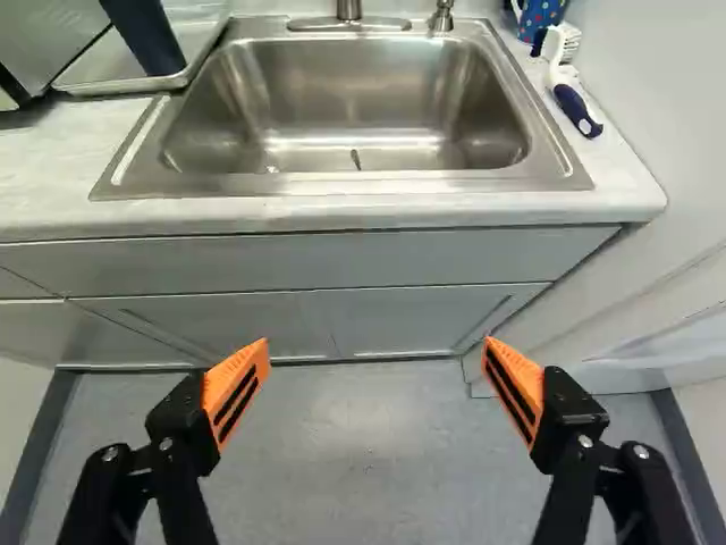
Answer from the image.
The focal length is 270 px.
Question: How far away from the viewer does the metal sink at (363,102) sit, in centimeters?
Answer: 63.5

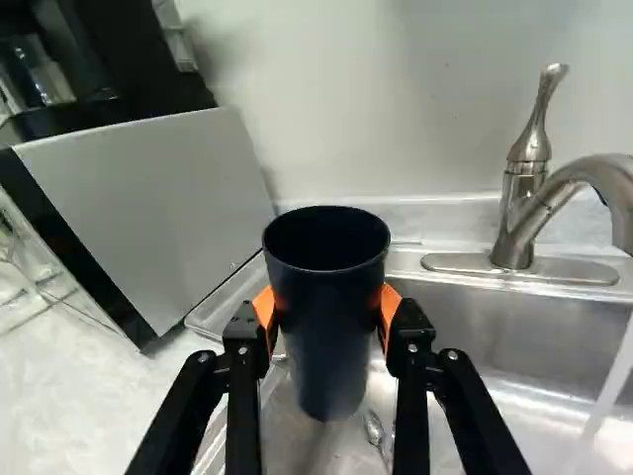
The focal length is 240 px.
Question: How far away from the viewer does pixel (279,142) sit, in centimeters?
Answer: 55.8

